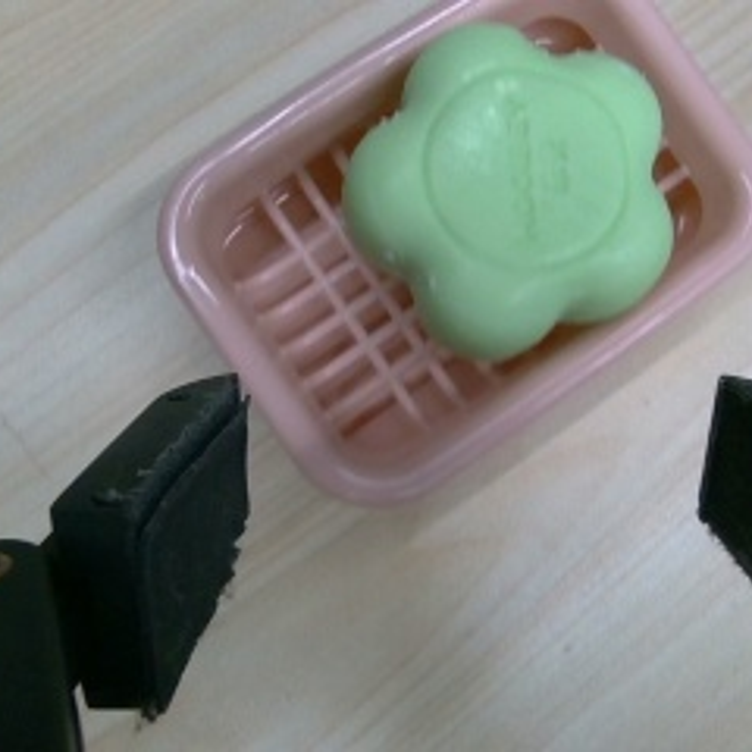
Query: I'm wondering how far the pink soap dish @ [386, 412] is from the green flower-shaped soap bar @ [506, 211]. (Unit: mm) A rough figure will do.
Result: 57
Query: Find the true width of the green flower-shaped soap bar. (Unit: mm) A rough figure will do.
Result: 62
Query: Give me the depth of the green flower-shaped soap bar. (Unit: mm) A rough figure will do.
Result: 126
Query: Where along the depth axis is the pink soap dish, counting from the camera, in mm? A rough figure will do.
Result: 161
